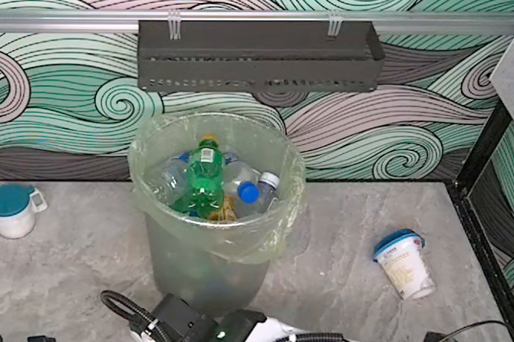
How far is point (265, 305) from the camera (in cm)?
103.6
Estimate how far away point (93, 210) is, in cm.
119.0
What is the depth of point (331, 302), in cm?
103.6
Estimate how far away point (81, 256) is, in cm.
111.0
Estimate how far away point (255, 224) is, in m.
0.791
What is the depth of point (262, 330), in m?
0.618
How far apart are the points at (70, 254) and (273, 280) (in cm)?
40.3
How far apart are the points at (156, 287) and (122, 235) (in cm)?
15.0
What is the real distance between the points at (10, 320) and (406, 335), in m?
0.713
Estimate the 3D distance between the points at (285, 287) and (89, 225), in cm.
42.1
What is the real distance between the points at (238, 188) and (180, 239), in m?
0.123
